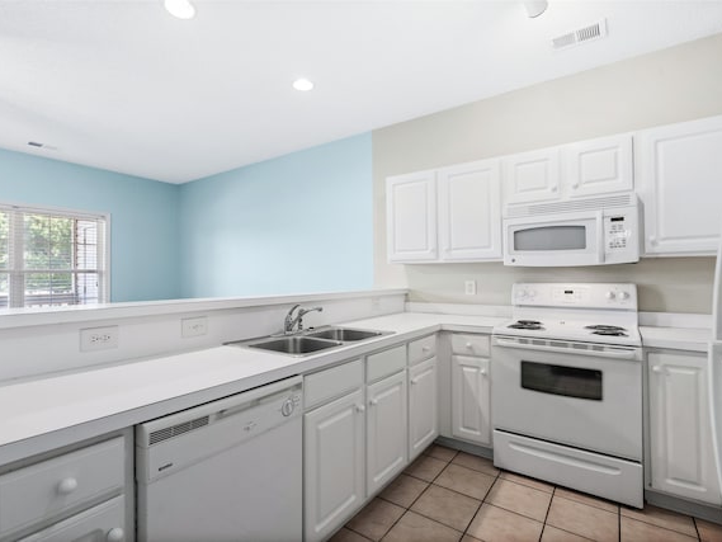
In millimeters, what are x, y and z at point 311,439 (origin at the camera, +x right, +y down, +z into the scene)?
(-203, 684, 1538)

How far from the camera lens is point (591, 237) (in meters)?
2.36

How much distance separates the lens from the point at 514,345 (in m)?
2.29

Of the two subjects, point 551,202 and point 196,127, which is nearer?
point 551,202

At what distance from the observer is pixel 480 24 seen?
2.24 m

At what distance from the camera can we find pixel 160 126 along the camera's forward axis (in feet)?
11.8

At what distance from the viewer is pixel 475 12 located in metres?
2.13

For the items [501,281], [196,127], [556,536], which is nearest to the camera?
[556,536]

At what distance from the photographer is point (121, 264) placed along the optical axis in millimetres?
5038

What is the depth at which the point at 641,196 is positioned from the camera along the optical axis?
232 centimetres

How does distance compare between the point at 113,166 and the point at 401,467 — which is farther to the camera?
the point at 113,166

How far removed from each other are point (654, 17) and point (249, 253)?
14.0 ft

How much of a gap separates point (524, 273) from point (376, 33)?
76.9 inches

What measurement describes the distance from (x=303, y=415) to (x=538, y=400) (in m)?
1.45

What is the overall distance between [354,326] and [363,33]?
1.81 m

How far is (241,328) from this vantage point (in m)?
2.00

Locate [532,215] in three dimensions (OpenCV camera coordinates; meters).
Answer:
(1.14, -0.37, 2.58)

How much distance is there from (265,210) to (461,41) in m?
3.01

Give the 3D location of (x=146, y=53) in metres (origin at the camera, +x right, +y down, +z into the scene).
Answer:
(-1.40, -1.41, 2.44)

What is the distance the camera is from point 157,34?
227 centimetres

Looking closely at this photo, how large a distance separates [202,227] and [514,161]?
431 cm

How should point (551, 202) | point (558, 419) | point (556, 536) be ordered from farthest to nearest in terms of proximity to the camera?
point (551, 202) > point (558, 419) > point (556, 536)

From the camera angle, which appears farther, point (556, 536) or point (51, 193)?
point (51, 193)
